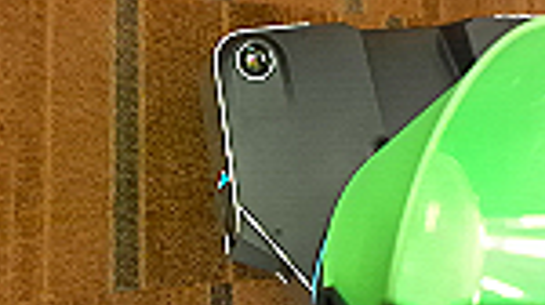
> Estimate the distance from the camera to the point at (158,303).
69.2cm
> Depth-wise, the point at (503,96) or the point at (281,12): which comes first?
the point at (503,96)
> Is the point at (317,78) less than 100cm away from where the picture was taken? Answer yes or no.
yes
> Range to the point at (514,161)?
16.3cm
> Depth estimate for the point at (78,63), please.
69.6cm
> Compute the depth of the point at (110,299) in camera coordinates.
67.4cm
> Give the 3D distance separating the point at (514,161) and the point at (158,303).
71.3cm
